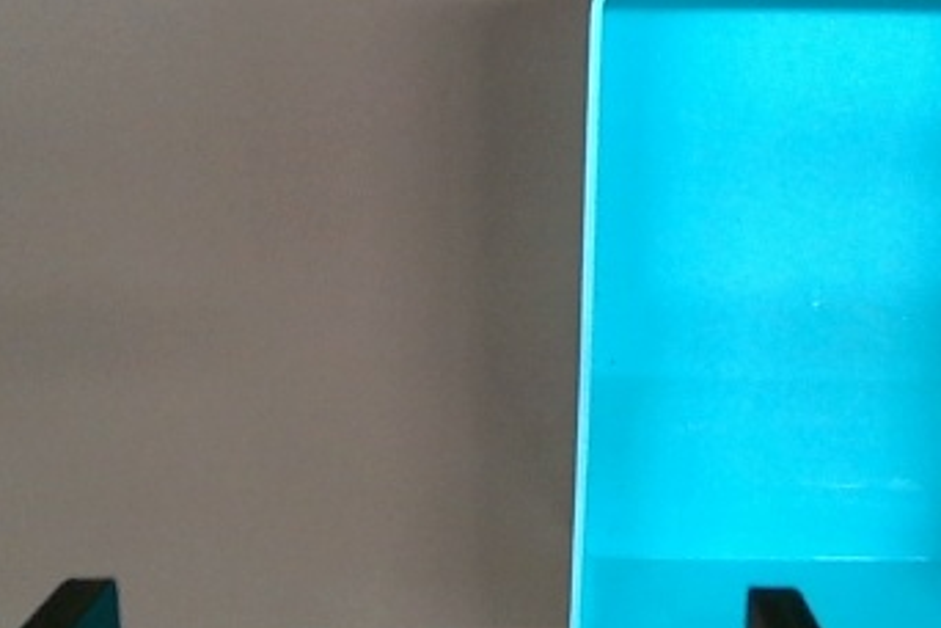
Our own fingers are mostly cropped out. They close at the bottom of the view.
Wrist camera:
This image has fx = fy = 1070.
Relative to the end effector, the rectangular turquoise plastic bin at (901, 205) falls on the right.
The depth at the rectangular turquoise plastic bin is 50.3 cm.
